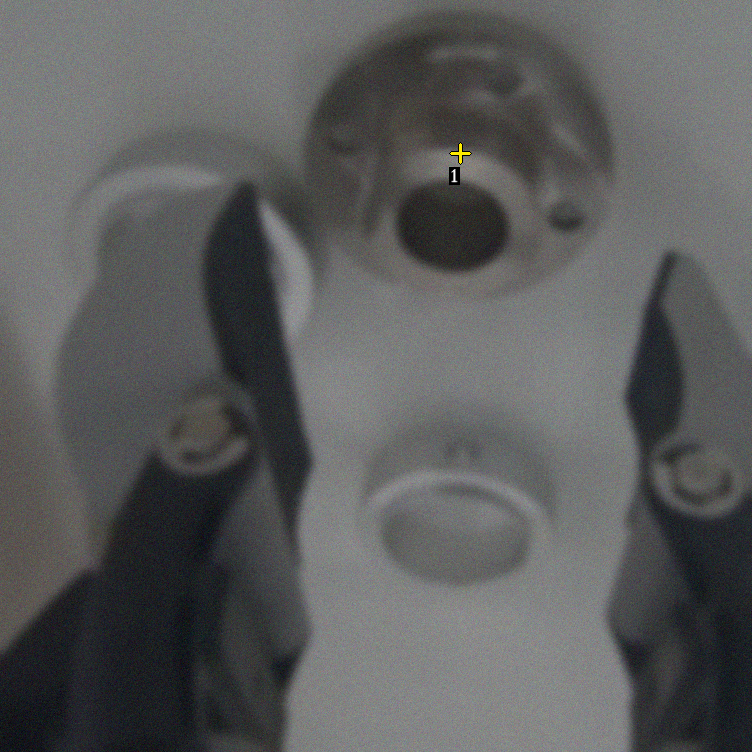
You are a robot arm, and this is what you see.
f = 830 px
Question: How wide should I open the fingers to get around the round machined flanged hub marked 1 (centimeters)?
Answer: 5.4 cm.

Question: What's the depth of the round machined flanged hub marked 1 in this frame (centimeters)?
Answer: 12.9 cm.

